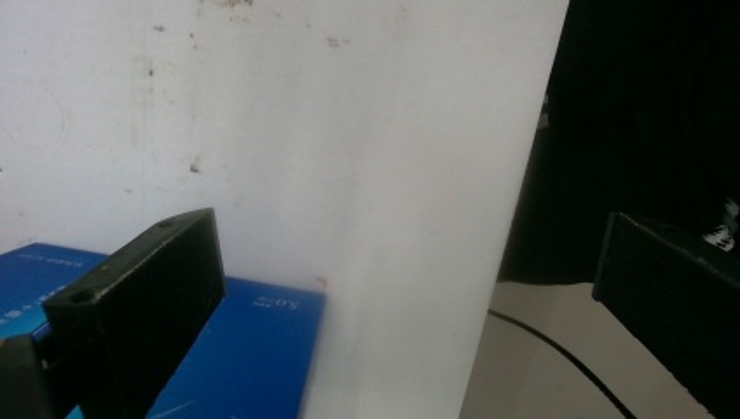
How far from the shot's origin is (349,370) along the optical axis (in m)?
0.340

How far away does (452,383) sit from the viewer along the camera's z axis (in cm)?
34.3

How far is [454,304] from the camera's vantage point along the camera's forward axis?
32.4 cm

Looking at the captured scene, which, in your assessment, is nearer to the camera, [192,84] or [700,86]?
[192,84]

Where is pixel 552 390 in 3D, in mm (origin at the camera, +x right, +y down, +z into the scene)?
(555, 550, 1147)

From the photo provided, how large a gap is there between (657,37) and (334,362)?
43.1 cm

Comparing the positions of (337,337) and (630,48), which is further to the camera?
(630,48)

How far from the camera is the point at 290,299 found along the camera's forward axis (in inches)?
11.82

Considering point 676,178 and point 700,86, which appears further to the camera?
point 676,178

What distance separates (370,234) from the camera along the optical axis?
0.310 metres

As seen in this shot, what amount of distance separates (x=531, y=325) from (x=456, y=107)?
0.987 m

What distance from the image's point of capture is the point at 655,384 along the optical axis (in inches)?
44.68

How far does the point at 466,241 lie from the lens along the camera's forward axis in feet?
1.021

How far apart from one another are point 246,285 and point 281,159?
0.350 ft

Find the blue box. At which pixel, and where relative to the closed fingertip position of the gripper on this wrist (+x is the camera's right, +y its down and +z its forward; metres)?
(253,358), offset (-0.079, 0.082, 0.113)

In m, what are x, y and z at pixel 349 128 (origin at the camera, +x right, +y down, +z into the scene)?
(-0.016, -0.062, 0.290)

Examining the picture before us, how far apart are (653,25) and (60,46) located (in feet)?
1.667

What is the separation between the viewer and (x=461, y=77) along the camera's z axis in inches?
11.08
